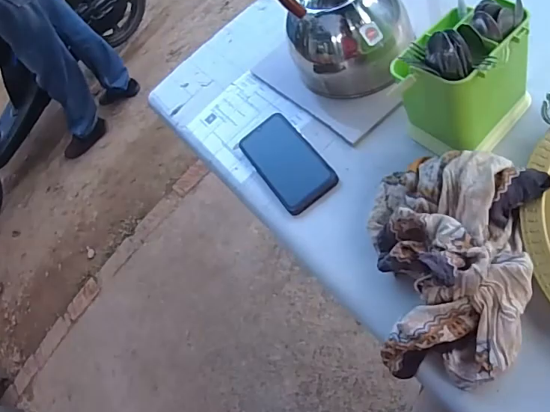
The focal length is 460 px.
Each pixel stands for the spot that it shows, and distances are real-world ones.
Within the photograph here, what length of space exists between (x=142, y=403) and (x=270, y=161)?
1058 millimetres

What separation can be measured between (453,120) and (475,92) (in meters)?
0.05

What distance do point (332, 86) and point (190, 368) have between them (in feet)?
3.21

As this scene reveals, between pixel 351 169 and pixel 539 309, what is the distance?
0.939 ft

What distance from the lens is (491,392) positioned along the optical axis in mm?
387

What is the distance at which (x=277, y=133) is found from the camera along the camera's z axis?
0.65 metres

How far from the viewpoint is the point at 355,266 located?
0.53 m

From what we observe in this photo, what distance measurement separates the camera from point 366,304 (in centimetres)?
50.3

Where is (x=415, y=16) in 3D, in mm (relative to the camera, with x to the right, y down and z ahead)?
(193, -283, 607)

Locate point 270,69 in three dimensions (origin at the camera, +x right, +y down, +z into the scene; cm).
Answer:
(-1.1, -22.5, 73.2)

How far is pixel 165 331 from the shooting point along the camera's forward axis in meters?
1.40

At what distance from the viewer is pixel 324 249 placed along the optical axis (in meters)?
0.55

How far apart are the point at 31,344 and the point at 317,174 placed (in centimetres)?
163.8

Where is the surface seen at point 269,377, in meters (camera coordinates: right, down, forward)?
(-0.020, 0.456, 1.172)

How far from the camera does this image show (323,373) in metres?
1.12

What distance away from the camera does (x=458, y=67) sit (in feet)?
1.30

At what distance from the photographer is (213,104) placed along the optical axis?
750 millimetres
